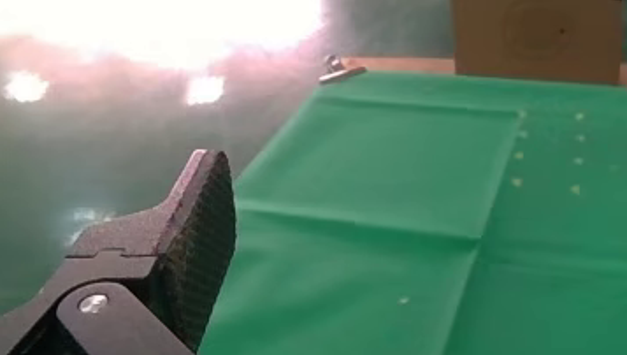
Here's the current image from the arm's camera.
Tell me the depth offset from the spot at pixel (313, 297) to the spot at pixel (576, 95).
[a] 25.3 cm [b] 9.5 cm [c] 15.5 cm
[a] 25.3 cm
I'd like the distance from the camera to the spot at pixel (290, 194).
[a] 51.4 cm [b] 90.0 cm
[b] 90.0 cm
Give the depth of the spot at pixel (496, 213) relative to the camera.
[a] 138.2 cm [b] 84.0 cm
[b] 84.0 cm
